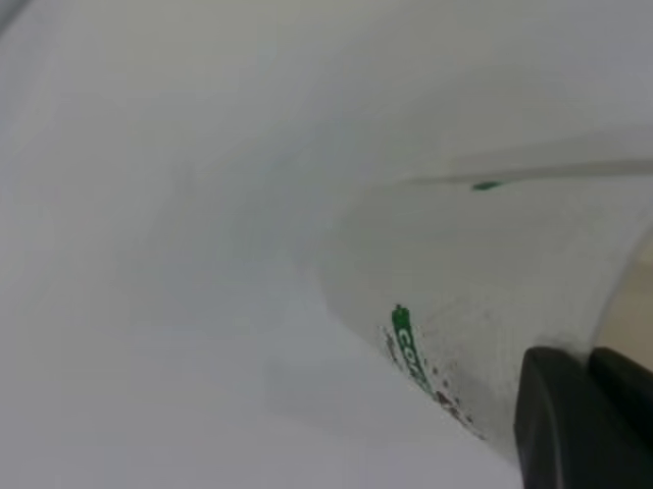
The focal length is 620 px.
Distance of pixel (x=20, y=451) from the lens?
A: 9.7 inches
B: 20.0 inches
B
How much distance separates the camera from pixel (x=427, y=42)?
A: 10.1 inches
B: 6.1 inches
A
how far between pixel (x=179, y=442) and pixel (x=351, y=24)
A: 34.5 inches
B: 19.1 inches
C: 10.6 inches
C
